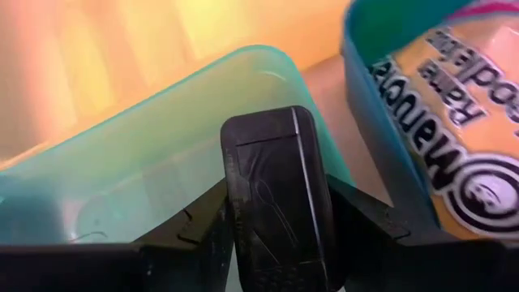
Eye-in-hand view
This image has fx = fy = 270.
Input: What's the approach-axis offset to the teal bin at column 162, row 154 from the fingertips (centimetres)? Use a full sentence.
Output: In the gripper's forward direction, the gap from the tips to the teal bin at column 162, row 154 measures 7.7 cm.
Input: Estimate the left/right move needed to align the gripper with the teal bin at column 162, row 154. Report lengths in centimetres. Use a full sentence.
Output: The TCP must translate sideways to align with the teal bin at column 162, row 154, by 7.8 cm left.
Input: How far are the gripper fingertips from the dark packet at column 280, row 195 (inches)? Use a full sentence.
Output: The gap from the gripper tips to the dark packet at column 280, row 195 is around 1.2 in.
